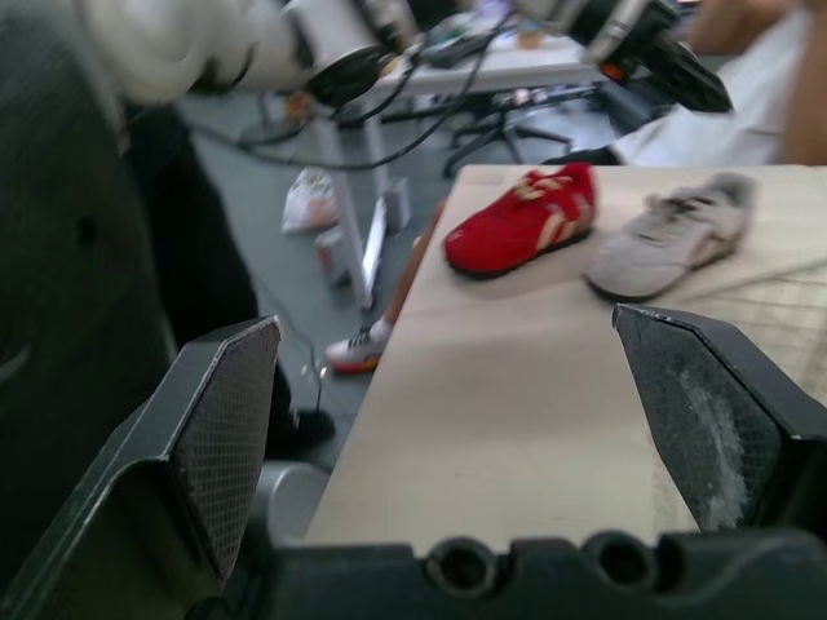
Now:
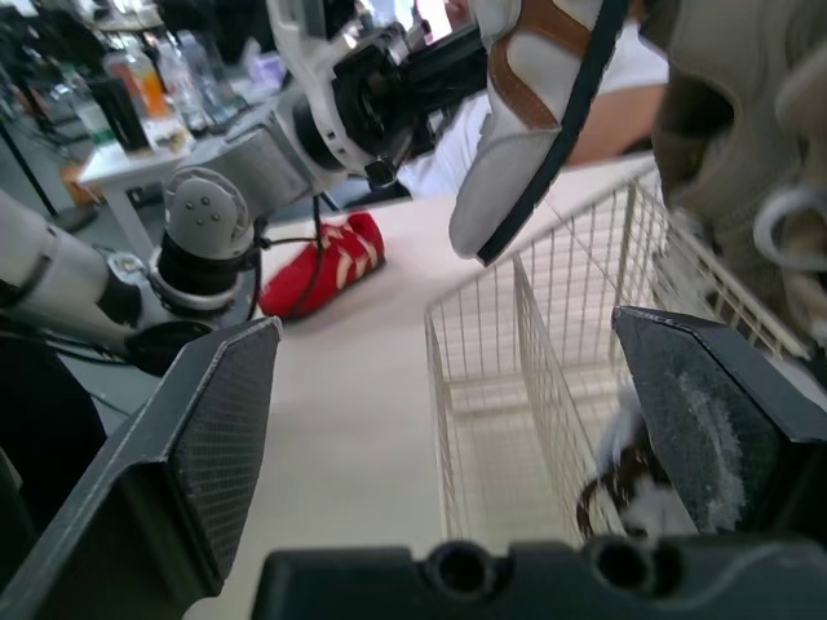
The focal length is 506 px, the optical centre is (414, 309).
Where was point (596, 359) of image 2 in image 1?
out of view
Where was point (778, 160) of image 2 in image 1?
out of view
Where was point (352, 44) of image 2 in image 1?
out of view
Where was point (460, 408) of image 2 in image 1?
hidden
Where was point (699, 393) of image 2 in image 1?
on the gripper
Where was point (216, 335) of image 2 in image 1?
on the gripper
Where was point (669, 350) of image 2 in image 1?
on the gripper
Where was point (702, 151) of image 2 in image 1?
out of view
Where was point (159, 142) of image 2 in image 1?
hidden
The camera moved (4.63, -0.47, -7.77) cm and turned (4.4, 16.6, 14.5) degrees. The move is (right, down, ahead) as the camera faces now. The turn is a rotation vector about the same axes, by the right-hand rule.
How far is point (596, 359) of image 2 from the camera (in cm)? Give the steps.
In image 1: out of view, so can't triangulate
Depth ≈ 42.3 cm
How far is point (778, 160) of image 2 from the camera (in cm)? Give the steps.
In image 1: out of view, so can't triangulate
Depth ≈ 18.0 cm
